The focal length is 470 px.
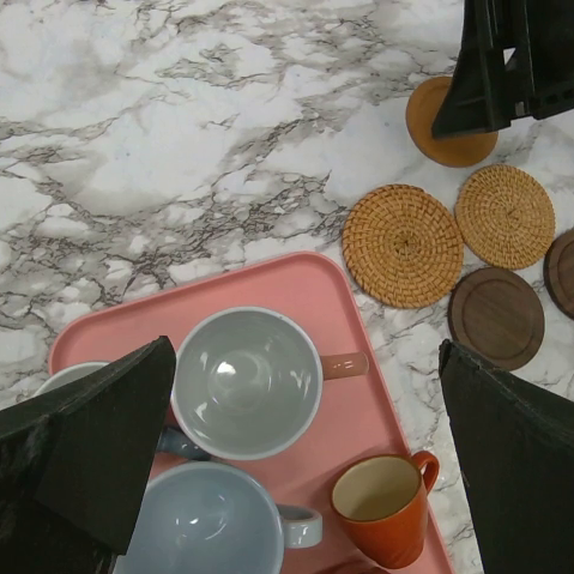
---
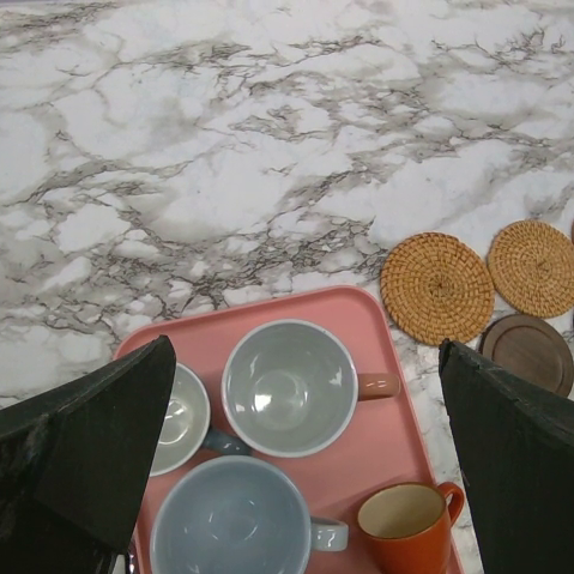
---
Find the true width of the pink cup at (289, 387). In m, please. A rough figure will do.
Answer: approx. 0.08 metres
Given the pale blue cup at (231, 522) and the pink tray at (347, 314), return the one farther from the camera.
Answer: the pink tray
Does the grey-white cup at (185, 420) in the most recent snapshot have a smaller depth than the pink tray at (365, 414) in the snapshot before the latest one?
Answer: yes
